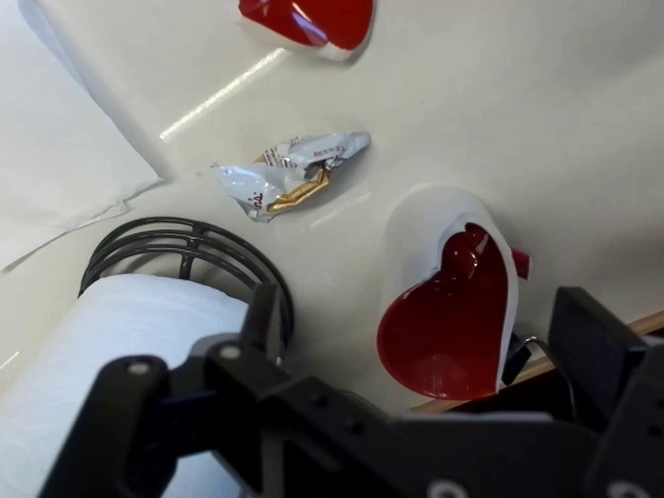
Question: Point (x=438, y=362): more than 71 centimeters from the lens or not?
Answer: Nope

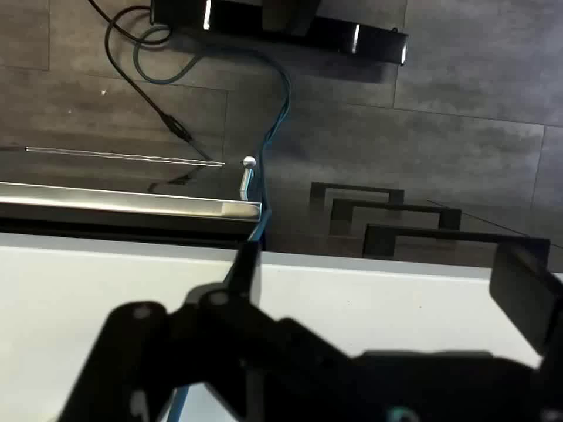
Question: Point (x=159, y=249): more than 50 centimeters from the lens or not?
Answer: Nope

